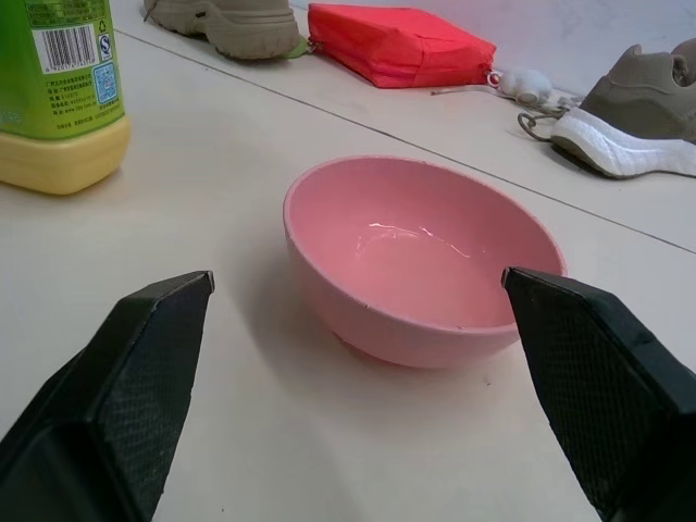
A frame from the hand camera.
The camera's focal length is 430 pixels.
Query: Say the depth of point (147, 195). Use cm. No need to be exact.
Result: Estimated at 26 cm.
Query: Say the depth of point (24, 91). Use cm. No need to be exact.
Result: Estimated at 20 cm.
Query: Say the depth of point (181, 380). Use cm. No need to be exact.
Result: Estimated at 8 cm.
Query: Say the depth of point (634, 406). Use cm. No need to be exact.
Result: Estimated at 6 cm.
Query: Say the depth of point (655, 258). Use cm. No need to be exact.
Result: Estimated at 30 cm.
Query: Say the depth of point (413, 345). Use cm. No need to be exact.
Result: Estimated at 15 cm.
